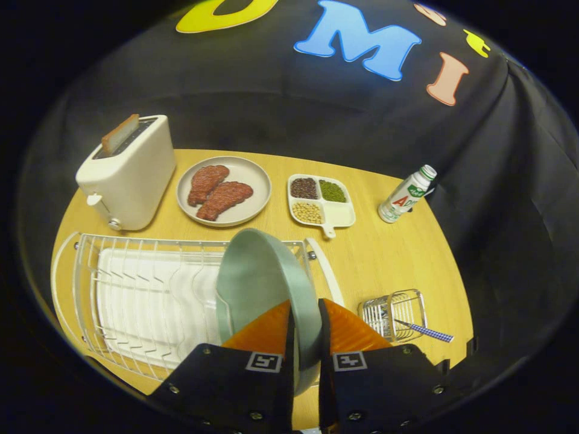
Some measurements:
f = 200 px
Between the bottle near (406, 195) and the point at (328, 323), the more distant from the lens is the bottle near (406, 195).
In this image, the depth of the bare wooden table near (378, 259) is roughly 15.6in.
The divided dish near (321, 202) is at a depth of 17.4in.
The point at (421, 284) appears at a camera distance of 14.6in.
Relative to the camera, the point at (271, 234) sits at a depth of 15.0in.
